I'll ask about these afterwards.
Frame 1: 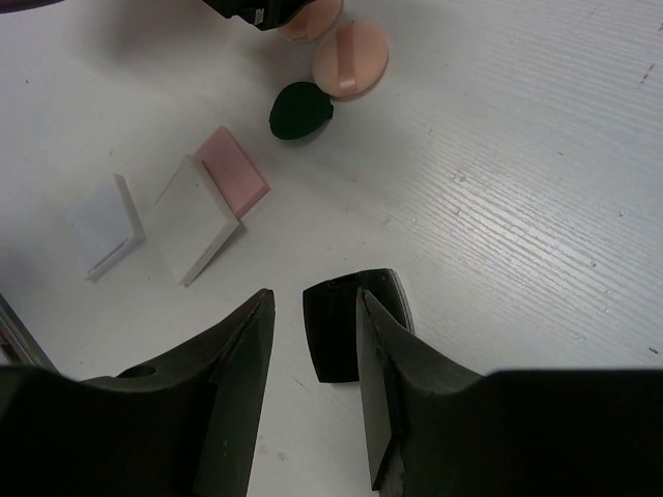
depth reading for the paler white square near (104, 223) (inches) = 14.9
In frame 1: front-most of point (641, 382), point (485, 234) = point (641, 382)
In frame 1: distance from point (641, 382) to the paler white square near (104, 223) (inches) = 16.6
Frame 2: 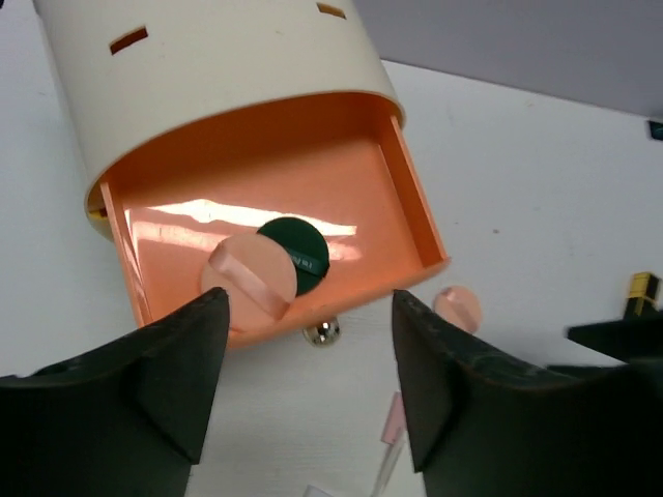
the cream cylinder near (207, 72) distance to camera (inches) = 7.8
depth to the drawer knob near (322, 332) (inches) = 9.1
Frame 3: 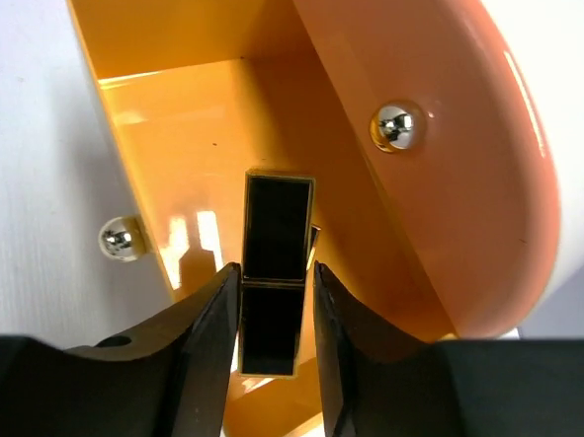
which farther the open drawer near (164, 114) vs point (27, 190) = point (27, 190)
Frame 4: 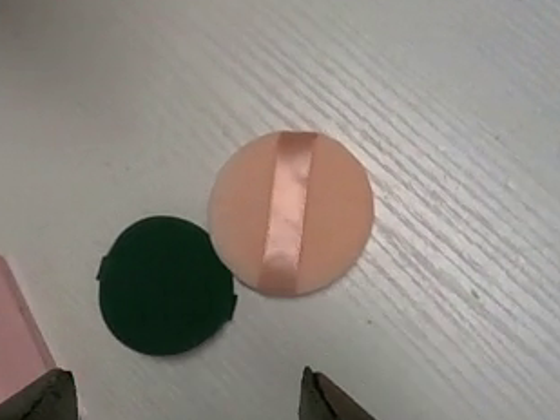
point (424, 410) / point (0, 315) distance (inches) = 6.4
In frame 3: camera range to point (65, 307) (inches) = 11.2
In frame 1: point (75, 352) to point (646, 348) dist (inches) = 17.6
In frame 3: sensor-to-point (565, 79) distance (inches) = 5.4
